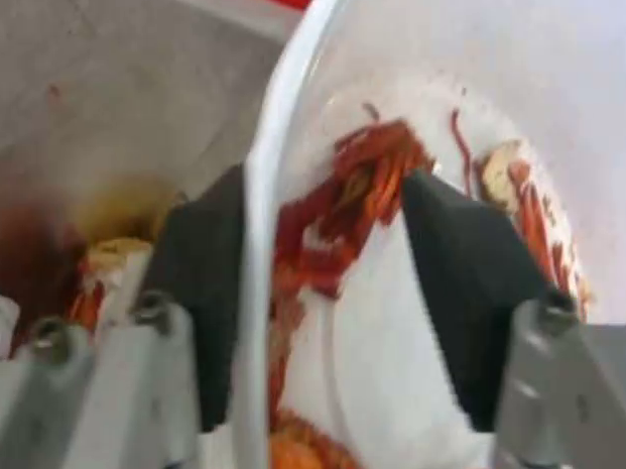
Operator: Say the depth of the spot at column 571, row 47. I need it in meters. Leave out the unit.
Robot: 0.193
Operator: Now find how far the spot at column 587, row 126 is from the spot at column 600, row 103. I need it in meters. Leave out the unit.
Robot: 0.009
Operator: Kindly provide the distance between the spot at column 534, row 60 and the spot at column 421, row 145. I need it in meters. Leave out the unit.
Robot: 0.054
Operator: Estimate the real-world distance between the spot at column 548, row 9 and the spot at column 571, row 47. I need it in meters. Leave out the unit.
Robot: 0.019
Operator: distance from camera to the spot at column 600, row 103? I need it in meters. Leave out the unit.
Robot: 0.204
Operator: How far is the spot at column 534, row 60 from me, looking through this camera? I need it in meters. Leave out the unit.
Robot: 0.197
